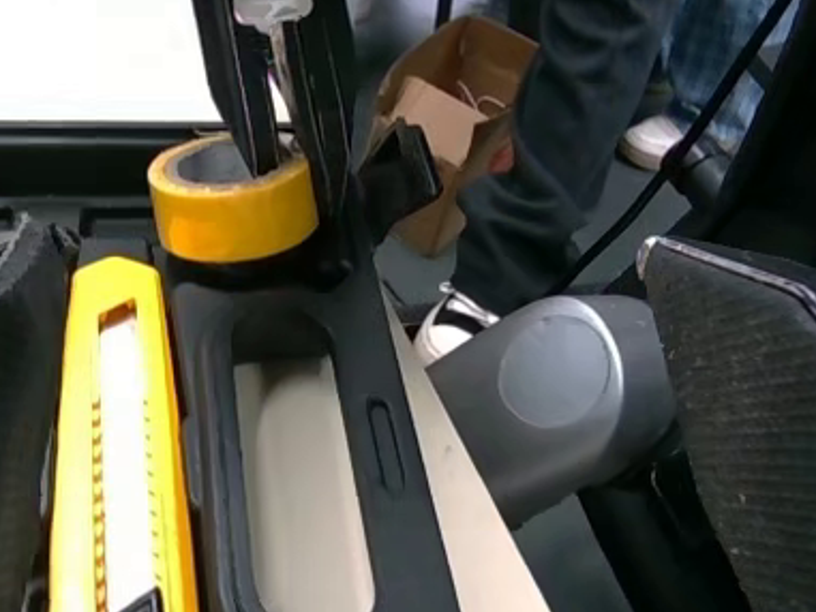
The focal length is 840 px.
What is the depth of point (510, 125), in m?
1.03
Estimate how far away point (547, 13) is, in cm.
94.8
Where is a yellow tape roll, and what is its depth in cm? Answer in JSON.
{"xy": [219, 217], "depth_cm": 22.4}
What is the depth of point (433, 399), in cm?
25.1
